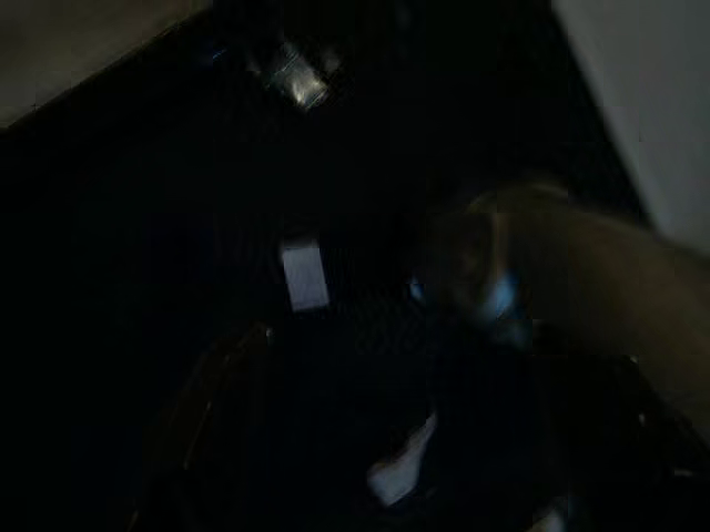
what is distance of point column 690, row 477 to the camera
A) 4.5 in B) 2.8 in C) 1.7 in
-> B
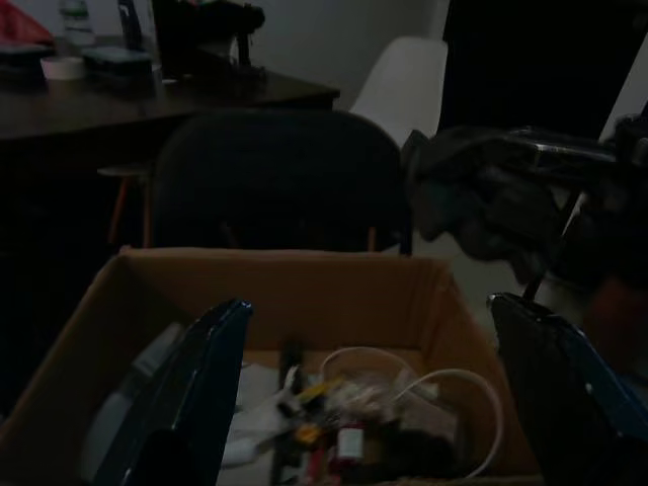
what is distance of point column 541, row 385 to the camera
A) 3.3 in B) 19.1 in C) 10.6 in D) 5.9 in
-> A
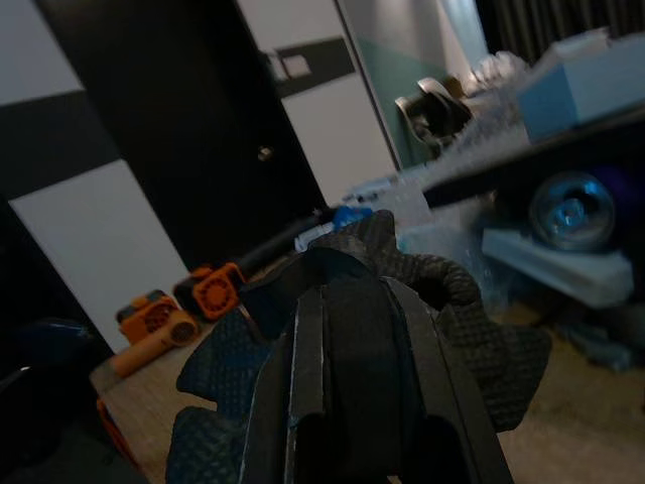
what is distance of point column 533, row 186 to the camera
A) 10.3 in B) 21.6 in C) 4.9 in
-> A
